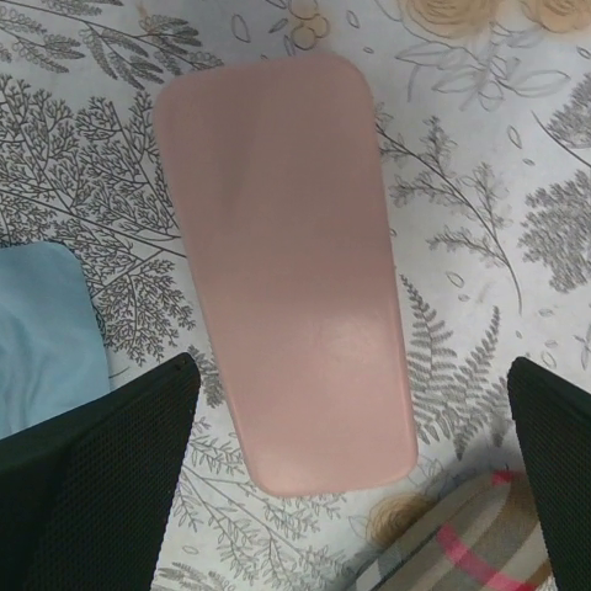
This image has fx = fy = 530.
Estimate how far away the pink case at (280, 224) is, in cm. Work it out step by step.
Actual span ≈ 16.1 cm
Edges: (256, 63), (320, 494)
Apparent span = √((320 − 256)² + (494 − 63)²) = 436 px
Distance = focal length × actual span ÷ apparent span = 530 × 16.1 ÷ 436 = 19.6 cm
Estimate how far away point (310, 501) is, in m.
0.253
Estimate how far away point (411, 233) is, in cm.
20.9
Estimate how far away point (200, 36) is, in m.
0.179
